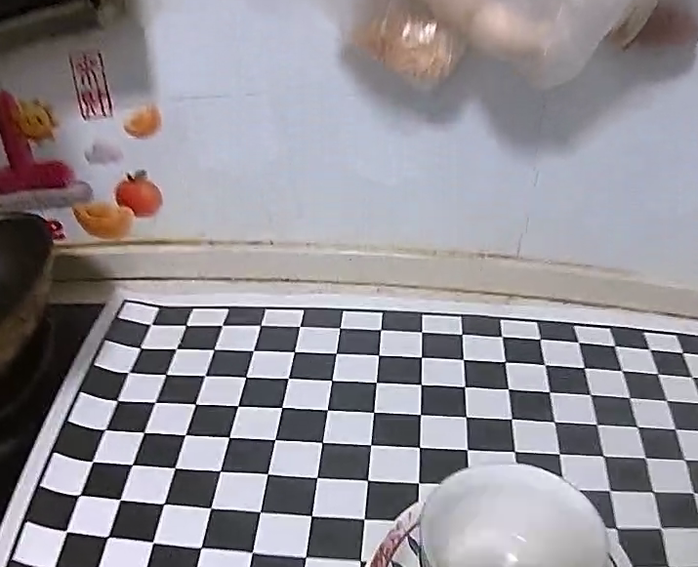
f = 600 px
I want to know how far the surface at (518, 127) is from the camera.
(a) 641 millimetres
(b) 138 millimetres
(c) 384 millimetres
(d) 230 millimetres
a

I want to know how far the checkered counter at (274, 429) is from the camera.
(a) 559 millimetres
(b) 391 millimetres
a

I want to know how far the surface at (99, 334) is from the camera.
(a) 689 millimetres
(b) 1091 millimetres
a

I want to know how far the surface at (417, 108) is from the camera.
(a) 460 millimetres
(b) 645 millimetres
b

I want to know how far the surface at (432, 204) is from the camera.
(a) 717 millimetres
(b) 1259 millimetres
a

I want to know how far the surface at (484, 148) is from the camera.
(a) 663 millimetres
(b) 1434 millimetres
a

